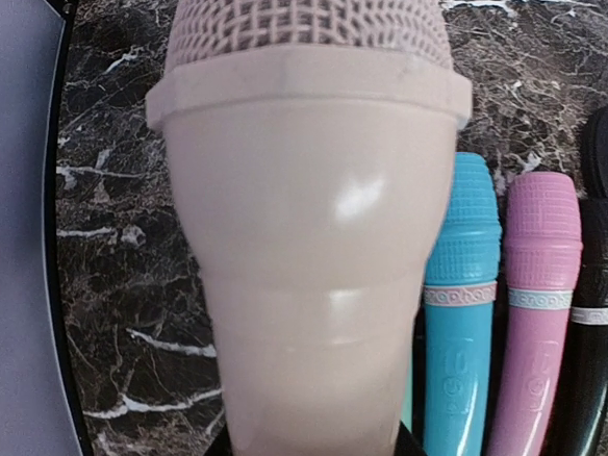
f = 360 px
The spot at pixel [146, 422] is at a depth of 0.179 meters.
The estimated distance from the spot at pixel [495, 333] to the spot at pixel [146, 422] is 0.213 meters.
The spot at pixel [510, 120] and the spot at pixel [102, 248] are 0.266 meters apart.
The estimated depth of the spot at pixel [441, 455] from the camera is 0.073 meters.
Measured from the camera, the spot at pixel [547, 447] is 0.164 meters away.
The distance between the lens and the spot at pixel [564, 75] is 0.199 meters.
